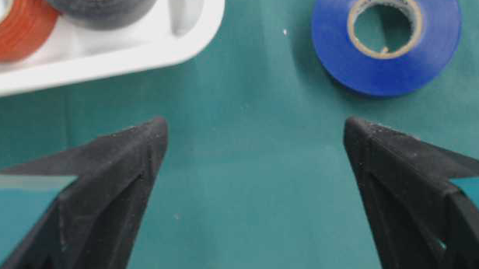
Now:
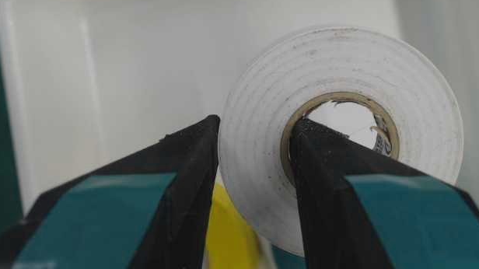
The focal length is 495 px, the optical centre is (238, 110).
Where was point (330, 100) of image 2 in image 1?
out of view
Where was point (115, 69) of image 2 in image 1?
out of view
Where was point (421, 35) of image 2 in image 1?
out of view
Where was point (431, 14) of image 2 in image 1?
out of view
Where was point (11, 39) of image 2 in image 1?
out of view
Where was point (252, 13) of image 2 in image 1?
out of view
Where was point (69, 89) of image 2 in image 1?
out of view
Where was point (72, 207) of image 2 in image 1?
on the gripper
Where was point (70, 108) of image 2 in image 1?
out of view
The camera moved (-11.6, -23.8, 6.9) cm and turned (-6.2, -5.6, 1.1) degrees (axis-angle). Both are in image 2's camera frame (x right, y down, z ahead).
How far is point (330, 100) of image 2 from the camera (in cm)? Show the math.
In image 1: out of view, so can't triangulate
Depth ~ 13.8 cm
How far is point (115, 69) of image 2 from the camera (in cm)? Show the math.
In image 1: out of view, so can't triangulate
Depth ~ 26.2 cm
